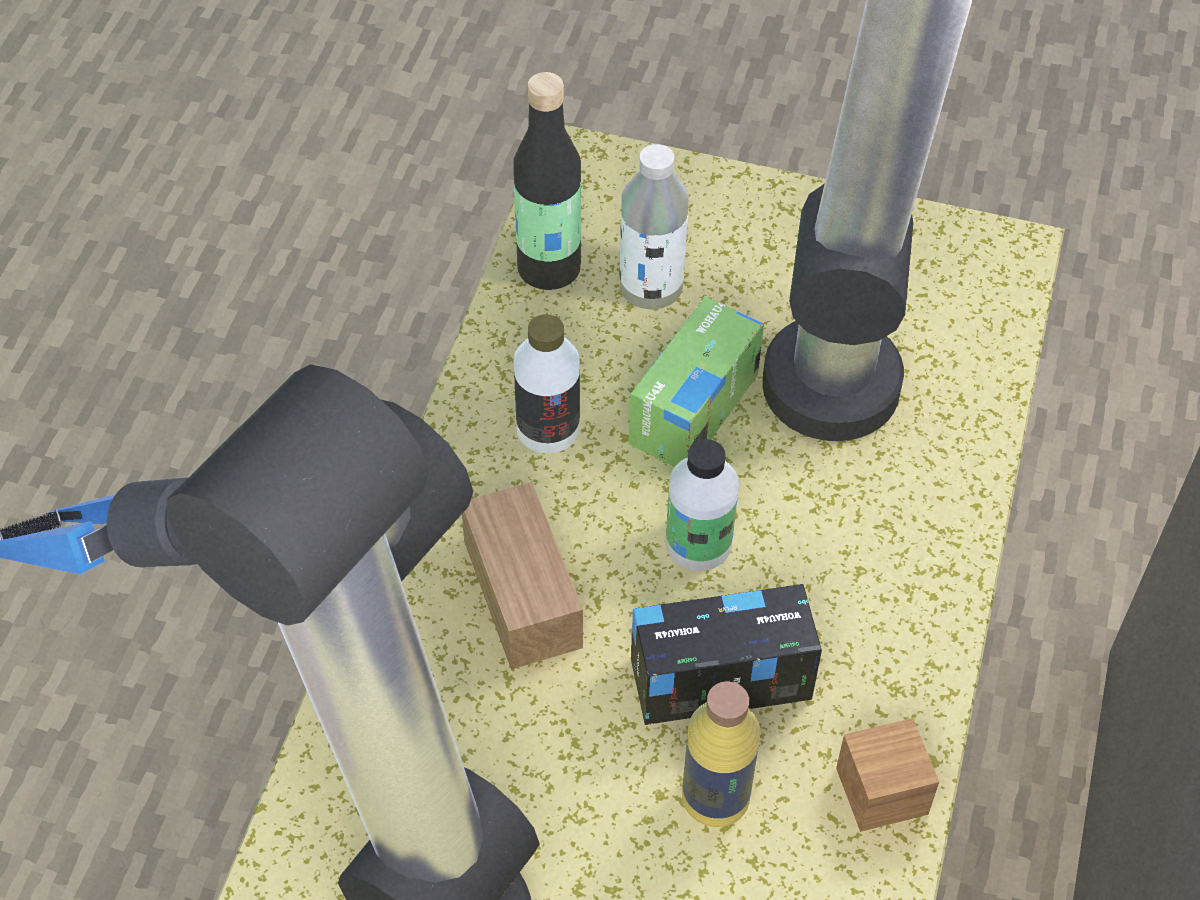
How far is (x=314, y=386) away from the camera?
1030 mm

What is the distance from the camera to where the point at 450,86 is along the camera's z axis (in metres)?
3.01

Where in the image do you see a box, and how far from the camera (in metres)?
[724,649], 1.493 metres

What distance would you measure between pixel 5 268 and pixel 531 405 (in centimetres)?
140.4

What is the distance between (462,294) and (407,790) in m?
1.62

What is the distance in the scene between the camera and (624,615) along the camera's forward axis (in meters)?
1.60

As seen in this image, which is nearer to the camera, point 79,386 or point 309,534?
point 309,534

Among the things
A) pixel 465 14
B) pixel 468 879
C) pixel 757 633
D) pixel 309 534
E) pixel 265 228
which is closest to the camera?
pixel 309 534

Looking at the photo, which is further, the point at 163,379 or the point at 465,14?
the point at 465,14

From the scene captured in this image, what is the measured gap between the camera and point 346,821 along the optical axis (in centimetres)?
149.2

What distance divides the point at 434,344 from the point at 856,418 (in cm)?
112.6

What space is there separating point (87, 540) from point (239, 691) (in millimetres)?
1128

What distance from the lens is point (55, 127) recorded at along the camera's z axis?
2953 millimetres

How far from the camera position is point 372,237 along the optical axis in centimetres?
282.6

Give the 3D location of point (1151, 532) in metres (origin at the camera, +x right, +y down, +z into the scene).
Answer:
(0.721, 0.108, 2.532)

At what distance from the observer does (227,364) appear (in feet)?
8.81

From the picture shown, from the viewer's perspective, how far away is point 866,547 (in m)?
1.65

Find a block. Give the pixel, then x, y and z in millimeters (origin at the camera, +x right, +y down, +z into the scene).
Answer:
(522, 576), at (-62, 101, 1553)

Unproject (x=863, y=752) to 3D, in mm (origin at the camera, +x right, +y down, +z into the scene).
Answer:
(200, 229, 1468)
